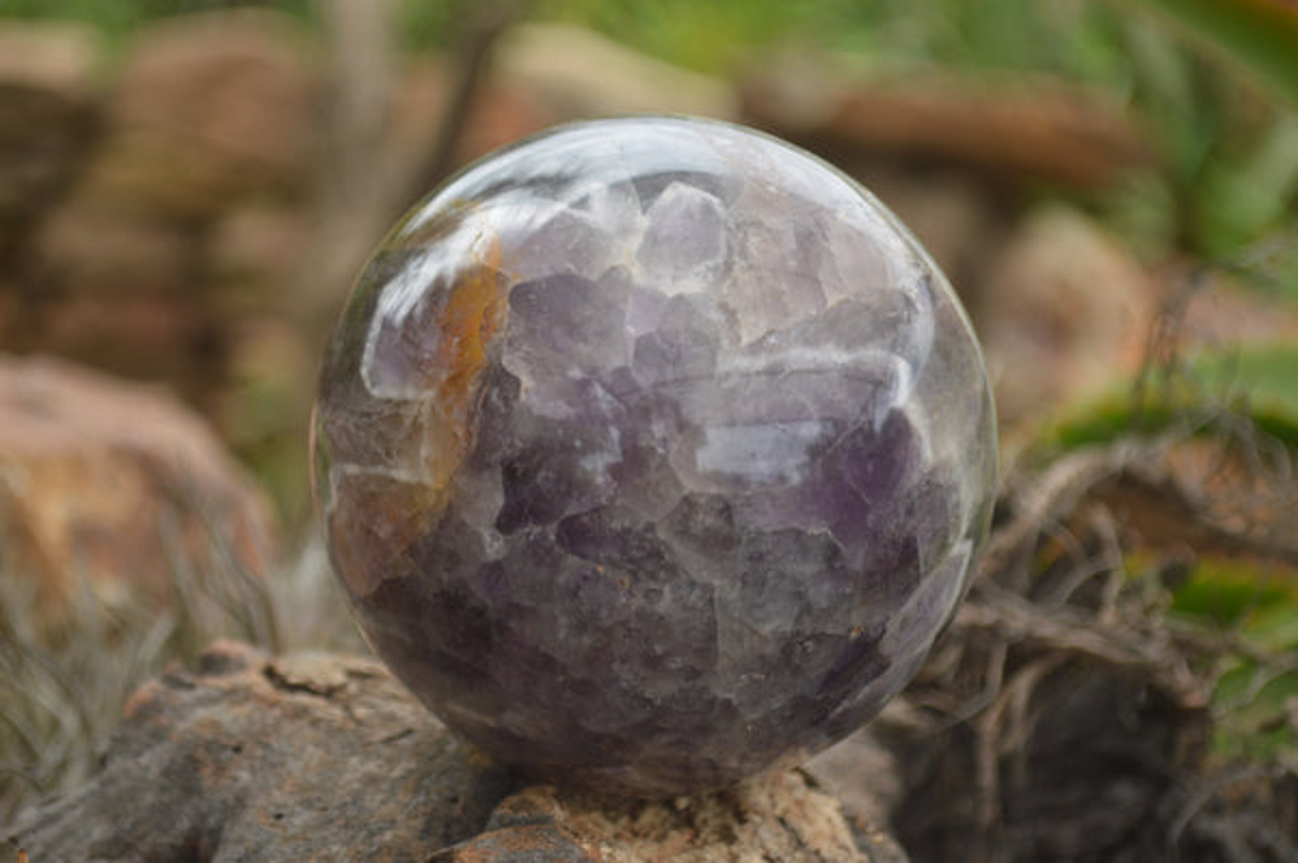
the brown rock at x=950, y=122 range from camera:
89.7 cm
measured depth of the amethyst sphere at x=652, y=455:
34.1 cm
measured depth of the spot at pixel x=784, y=332:
34.4 cm
depth reading for the spot at pixel x=169, y=373:
100.9 cm
depth of the spot at pixel x=684, y=321:
34.3 cm
spatial distance the spot at pixel x=249, y=241 to the brown rock at x=950, y=122:
37.7 cm
distance between the spot at pixel x=784, y=332 and the amethyst sphere at x=652, y=455:
3.3 cm
depth to the spot at pixel x=249, y=241:
102.0 cm
